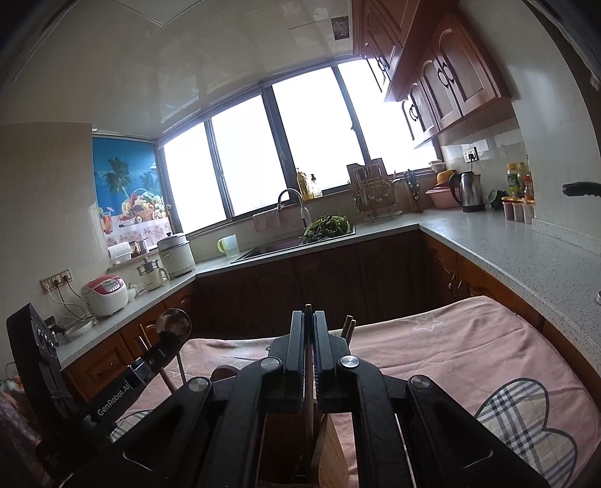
**Distance, the wooden holder @ (331,447) to the spot @ (174,325) (cm)?**
17

**How far does the spot @ (174,325) lie from the point of view of this shot (cm)?**
17

**What's the camera depth reading for the wooden holder @ (331,447) (cm)?**
13

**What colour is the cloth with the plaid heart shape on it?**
The cloth is pink.

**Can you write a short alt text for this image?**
A wide-angle view from a black gripper in a kitchen with dark wooden cabinets, a speckled grey counter and bright windows above the sink.

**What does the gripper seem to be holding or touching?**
Its jaws seem to be closed around a thin, upright stick-like utensil.

